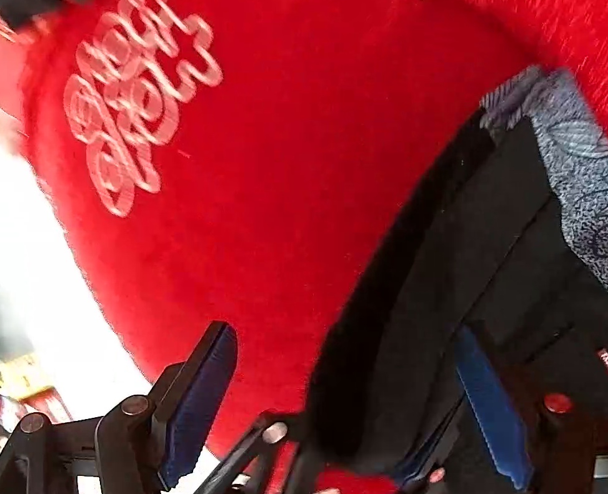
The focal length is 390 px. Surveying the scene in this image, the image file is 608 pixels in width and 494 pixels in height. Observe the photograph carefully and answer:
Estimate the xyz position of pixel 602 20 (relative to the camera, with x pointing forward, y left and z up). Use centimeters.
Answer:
(10.1, -11.8, 9.2)

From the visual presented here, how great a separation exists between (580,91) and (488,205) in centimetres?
7.3

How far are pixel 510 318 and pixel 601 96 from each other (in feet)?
0.386

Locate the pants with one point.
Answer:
(479,276)

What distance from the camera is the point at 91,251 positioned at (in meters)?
0.352

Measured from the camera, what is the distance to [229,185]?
0.815 ft

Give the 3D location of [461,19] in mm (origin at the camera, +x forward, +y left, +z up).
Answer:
(165, -79, 119)

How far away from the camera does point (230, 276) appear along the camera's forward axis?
0.262m

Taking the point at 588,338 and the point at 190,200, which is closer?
the point at 588,338

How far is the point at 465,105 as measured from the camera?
0.173 metres

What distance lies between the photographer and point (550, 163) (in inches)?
5.77

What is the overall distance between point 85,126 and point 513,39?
1.197ft

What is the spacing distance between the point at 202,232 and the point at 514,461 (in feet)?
0.786

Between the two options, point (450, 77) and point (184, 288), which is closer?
point (450, 77)

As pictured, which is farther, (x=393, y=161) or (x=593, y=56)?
(x=393, y=161)

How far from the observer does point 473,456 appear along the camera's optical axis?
184 millimetres

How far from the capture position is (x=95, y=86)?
31.1 centimetres

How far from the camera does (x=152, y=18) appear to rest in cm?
26.5
